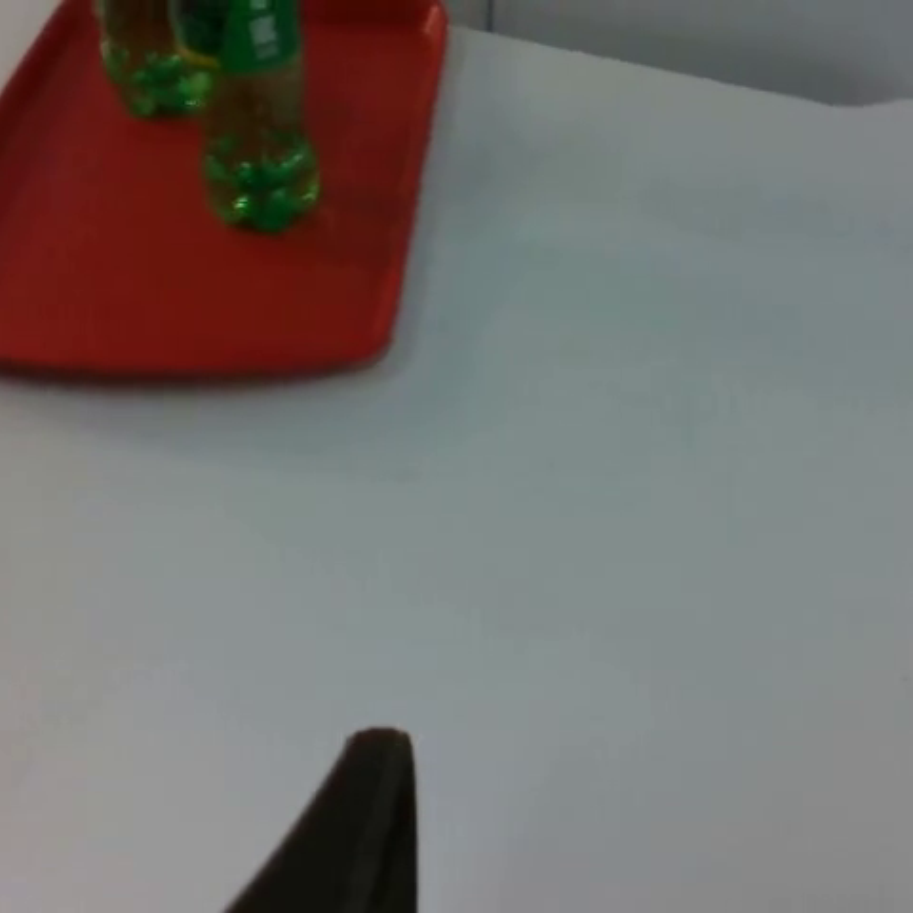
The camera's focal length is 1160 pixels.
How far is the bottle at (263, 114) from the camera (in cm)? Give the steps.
Actual size ≈ 4.9 cm
Edges: (205, 122), (302, 109)
Size in pixels = sqrt((302 - 205)^2 + (122 - 109)^2) = 98 px
Distance = focal length * actual size / size in pixels = 1160 * 4.9 / 98 = 58.0 cm
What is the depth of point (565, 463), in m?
0.525
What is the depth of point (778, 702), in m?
0.446
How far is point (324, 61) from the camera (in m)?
0.738
